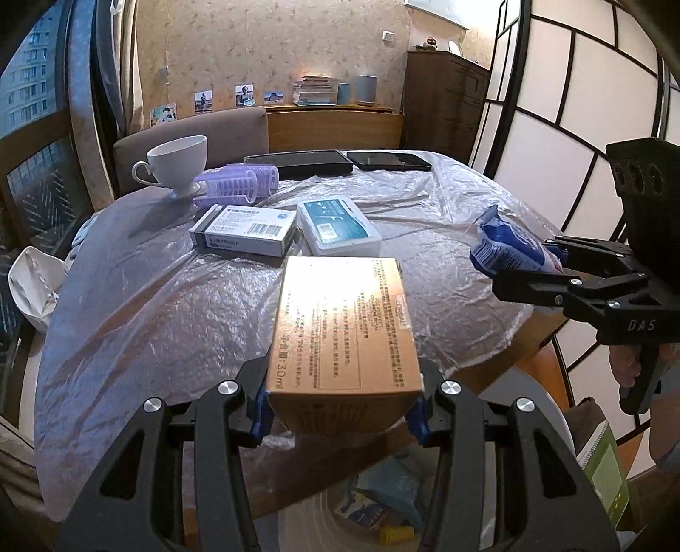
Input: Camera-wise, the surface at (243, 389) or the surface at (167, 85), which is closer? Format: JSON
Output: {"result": "surface at (243, 389)"}
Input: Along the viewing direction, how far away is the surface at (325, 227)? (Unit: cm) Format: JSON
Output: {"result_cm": 20.6}
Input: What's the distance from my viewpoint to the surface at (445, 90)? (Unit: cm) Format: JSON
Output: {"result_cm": 131.8}
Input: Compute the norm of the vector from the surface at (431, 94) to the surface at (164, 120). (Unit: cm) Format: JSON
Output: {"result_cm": 177.5}
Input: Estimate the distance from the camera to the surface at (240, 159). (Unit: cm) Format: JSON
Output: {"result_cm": 132.9}
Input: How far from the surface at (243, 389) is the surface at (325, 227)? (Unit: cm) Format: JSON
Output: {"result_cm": 15.3}
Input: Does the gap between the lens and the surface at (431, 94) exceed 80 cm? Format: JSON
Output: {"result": true}
